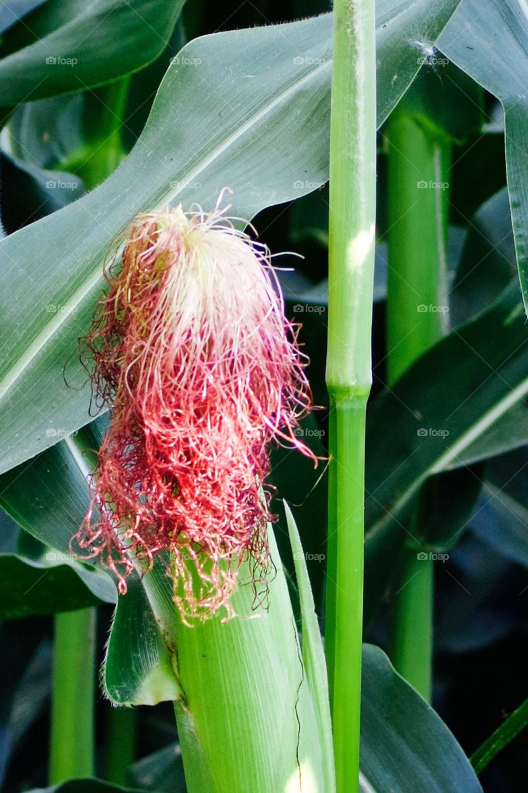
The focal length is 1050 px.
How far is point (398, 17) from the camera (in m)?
0.414
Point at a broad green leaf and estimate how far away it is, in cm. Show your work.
Pixel: (406, 738)
Edges: (363, 649), (439, 792)
Size in pixels = sqrt((439 - 363)^2 + (792 - 649)^2) = 162 px
Actual size ≈ 7.0 cm
Depth = focal length * actual size / size in pixels = 1050 * 7.0 / 162 = 45.4 cm
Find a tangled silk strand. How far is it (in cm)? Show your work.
Pixel: (191, 407)
Edges: (181, 613), (200, 213)
Size in pixels = sqrt((200 - 181)^2 + (613 - 213)^2) = 400 px
Actual size ≈ 13.0 cm
Depth = focal length * actual size / size in pixels = 1050 * 13.0 / 400 = 34.1 cm
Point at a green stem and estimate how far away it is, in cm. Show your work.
Pixel: (415, 336)
Edges: (411, 89), (415, 684)
Size in pixels = sqrt((415 - 411)^2 + (684 - 89)^2) = 595 px
Actual size ≈ 29.1 cm
Depth = focal length * actual size / size in pixels = 1050 * 29.1 / 595 = 51.4 cm
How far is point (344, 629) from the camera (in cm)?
36.2
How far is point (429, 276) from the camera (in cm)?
51.2
